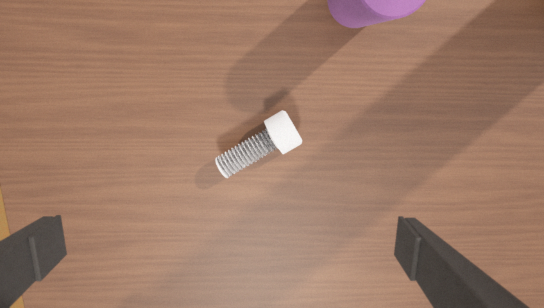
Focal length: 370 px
camera to the spot at (221,212) distance pls
Give it in m.
0.261
Estimate the camera's range to the bolt at pixel (261,144). Give it in m.
0.229
I'm trying to figure out if the spot at (163,294) or the spot at (473,72) is closer to the camera. Which?
spot at (473,72)
i need the depth for the spot at (515,7)
Give it in m.
0.231
Between the bolt at pixel (261,144) and the spot at (515,7), how far is it? Give it in m.
0.183
Depth of the spot at (478,34) from the viewer? Give it in m.
0.235
